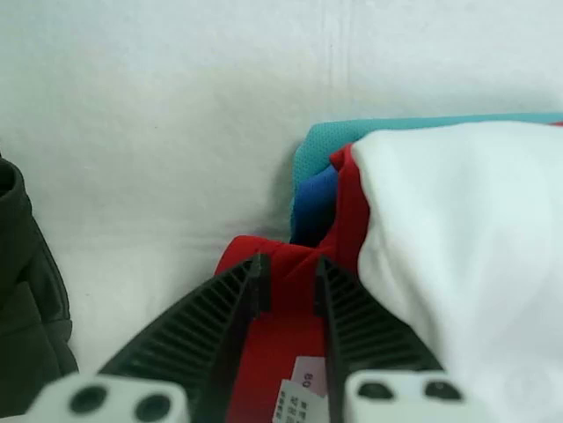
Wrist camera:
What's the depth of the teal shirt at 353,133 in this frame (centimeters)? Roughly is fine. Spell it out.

sixteen centimetres

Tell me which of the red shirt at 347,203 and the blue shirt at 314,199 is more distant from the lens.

the blue shirt

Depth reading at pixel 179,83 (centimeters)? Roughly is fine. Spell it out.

eighteen centimetres

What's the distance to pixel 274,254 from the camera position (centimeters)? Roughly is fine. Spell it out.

fourteen centimetres

